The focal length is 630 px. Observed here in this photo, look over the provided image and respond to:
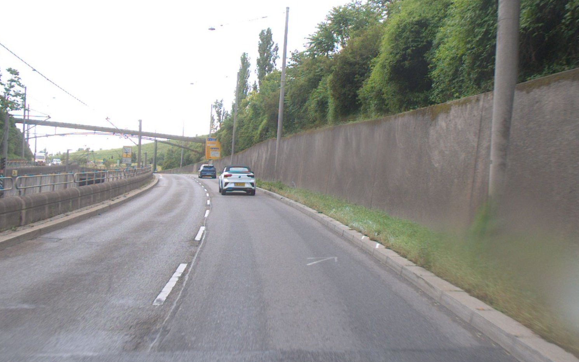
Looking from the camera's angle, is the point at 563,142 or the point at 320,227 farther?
the point at 320,227

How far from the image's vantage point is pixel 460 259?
27.5 feet

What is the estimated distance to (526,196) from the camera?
874 cm

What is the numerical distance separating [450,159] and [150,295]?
22.6 feet

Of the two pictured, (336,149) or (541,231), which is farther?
(336,149)

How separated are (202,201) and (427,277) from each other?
18.8 metres

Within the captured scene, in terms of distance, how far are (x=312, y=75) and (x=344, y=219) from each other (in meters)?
25.3

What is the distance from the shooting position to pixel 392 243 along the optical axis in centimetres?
1127

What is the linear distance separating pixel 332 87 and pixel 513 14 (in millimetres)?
21390

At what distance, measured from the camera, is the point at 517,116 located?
30.7 ft

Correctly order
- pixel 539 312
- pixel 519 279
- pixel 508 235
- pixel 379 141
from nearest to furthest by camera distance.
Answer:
pixel 539 312, pixel 519 279, pixel 508 235, pixel 379 141

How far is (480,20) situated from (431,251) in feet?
19.4

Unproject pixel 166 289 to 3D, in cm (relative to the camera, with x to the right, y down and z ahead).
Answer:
(-152, 128, 781)

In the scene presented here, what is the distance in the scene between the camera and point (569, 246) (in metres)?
7.45

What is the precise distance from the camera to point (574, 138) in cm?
755

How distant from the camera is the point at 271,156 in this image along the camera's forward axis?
1835 inches

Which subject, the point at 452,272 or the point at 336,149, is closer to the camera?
the point at 452,272

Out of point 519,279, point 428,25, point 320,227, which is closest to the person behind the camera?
point 519,279

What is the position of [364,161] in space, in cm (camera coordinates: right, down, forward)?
(242, -60, 2008)

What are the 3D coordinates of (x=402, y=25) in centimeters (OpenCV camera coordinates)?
(319, -418, 1752)

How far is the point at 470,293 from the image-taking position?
707 cm

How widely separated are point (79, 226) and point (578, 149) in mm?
11586

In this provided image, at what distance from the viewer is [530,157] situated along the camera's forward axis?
8761mm
